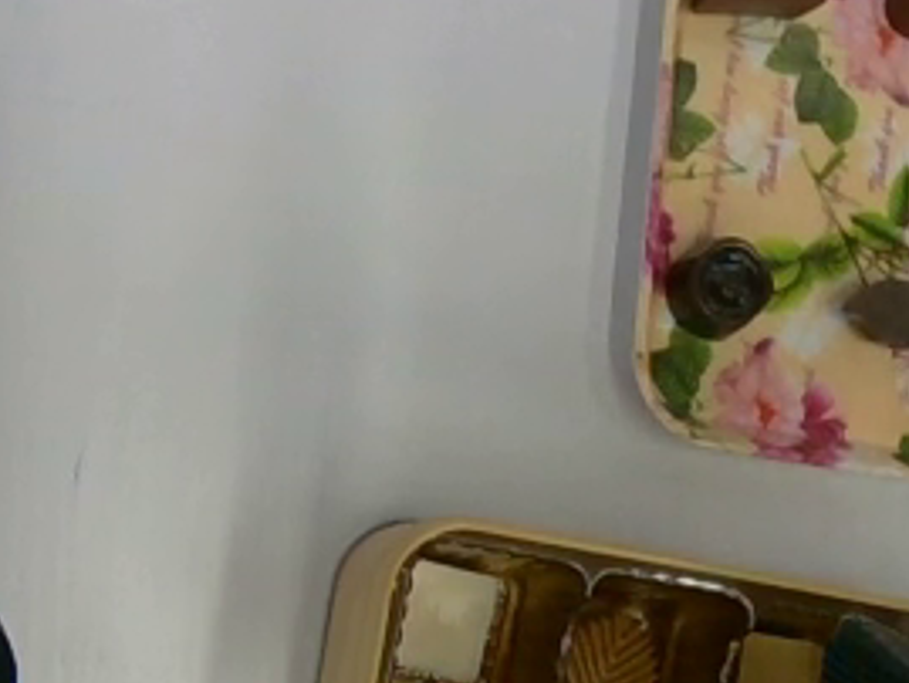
Input: Suppose the picture is shown in a mirror. Does the dark chocolate at pixel (x=724, y=285) then appear on the left?
Output: yes
Input: If this photo were printed on thin paper, held up to a light and viewed from the back, on which side would the dark chocolate at pixel (x=724, y=285) be: left or right?
Output: left
